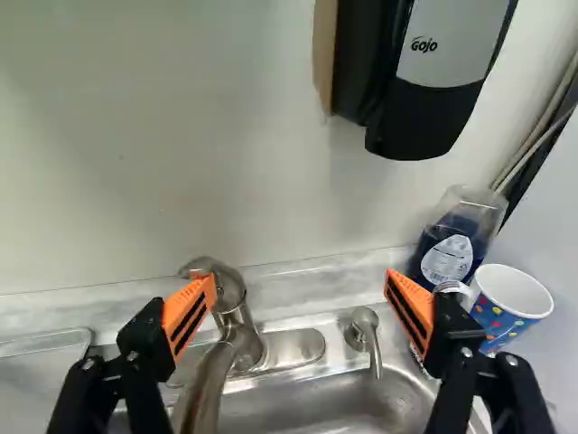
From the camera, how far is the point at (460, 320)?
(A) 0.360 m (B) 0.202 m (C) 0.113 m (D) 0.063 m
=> C
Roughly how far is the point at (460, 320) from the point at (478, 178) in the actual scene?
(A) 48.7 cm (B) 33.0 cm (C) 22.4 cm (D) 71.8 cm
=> B
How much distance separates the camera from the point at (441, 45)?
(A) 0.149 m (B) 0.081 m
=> A
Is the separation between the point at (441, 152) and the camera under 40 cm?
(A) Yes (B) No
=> A
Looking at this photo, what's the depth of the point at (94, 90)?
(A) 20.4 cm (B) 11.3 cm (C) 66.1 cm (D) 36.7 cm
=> A
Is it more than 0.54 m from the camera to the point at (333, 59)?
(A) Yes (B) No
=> B
